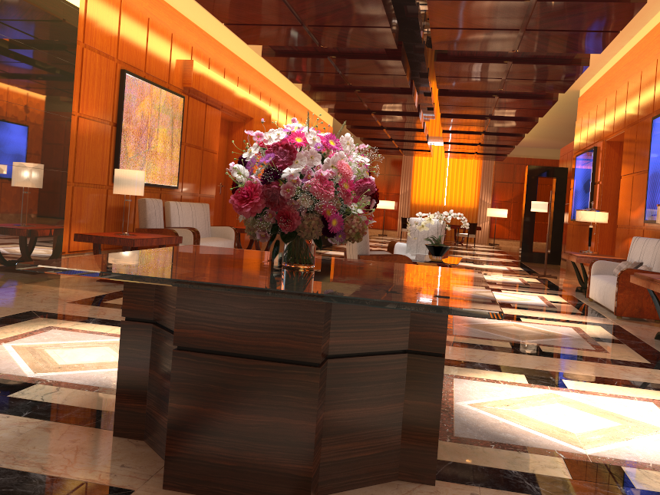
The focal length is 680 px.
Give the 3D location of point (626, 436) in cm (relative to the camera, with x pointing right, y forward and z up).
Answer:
(146, 344, -93)

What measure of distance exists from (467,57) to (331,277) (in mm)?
8048

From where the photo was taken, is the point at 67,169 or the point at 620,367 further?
the point at 67,169

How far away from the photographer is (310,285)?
2.28 metres

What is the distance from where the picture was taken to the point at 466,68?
33.7 feet

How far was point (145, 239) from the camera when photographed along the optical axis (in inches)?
288

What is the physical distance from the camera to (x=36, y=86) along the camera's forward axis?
674cm

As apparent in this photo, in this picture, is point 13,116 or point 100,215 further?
point 100,215

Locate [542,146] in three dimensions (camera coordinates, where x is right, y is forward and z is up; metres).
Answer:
(8.74, 28.03, 4.14)

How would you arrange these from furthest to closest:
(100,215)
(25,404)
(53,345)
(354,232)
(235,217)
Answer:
(235,217)
(100,215)
(53,345)
(25,404)
(354,232)

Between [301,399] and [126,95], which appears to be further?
[126,95]

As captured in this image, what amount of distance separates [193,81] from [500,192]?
2068 cm

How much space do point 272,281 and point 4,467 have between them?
1.18 m

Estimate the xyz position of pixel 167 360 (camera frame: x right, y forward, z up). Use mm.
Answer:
(-627, 2632, -435)

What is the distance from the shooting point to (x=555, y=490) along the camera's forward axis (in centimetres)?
267

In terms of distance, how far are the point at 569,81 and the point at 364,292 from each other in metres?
9.64

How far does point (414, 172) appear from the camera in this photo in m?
29.5

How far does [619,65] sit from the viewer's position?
11895 millimetres

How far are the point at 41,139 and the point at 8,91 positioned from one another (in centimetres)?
71

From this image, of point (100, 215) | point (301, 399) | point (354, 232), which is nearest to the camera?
point (301, 399)

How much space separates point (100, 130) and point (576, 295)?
704 cm

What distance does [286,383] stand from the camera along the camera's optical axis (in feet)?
7.47

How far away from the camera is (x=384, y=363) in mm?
2543
